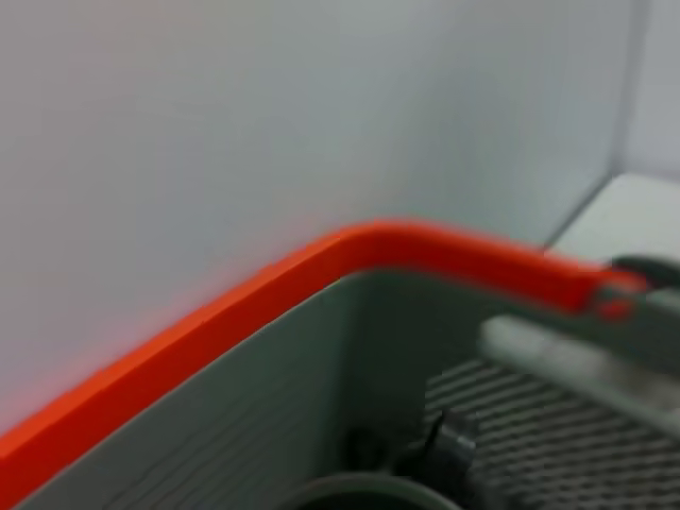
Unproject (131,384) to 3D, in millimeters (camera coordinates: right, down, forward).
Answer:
(-78, 48, 252)

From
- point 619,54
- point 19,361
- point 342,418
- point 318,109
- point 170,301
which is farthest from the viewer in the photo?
point 619,54

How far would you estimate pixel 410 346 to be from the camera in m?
0.345

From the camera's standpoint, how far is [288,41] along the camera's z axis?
0.297 metres

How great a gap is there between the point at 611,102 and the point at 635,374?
49.2cm

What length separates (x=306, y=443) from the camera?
35.7 centimetres

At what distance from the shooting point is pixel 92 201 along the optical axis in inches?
9.24

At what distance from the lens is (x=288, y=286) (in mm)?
308

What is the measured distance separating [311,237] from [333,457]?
0.441ft

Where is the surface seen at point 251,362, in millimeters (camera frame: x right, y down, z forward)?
(-38, 48, 301)

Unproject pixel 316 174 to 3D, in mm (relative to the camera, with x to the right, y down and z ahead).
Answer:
(-9, -43, 330)

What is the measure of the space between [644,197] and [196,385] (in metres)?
0.626

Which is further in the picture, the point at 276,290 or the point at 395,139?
the point at 395,139

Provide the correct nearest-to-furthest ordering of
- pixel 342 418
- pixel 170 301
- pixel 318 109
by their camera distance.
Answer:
pixel 170 301 → pixel 318 109 → pixel 342 418

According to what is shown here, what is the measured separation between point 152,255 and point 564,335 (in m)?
0.185

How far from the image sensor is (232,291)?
294mm

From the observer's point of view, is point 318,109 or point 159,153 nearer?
point 159,153

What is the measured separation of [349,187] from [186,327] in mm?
127

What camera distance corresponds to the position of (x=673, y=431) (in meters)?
0.288

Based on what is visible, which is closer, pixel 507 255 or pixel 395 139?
pixel 507 255

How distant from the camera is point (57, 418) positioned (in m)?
0.232

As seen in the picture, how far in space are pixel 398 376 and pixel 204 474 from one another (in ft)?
0.386

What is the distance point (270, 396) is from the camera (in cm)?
31.9
